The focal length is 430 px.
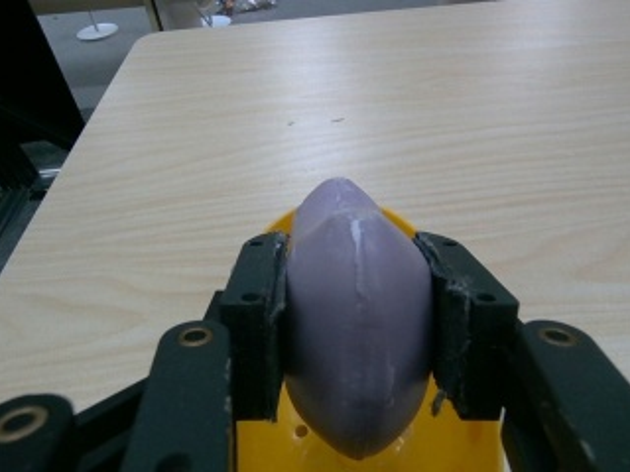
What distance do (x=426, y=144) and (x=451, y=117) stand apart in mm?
39

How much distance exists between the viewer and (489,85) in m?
0.323

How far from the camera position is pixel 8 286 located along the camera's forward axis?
20.8 cm

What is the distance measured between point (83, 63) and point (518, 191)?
2.275m

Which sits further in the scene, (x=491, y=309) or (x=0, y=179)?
(x=0, y=179)

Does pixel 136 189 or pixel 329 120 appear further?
pixel 329 120

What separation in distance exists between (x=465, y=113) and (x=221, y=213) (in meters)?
0.183

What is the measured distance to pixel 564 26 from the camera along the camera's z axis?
0.393 m

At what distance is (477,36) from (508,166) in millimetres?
198

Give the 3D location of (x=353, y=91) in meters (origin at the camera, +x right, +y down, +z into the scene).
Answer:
(0.029, -0.111, 0.326)

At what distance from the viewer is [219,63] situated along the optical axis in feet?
1.232

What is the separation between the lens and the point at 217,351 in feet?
0.218

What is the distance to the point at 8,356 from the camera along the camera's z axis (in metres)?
0.181

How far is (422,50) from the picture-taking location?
37.2cm

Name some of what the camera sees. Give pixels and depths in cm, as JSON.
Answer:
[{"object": "yellow dish", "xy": [461, 445], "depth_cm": 10.0}]

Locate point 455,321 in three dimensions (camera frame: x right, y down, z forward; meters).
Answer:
(0.026, 0.016, 0.078)

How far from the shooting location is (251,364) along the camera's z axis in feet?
0.250

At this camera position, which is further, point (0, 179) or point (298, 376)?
point (0, 179)
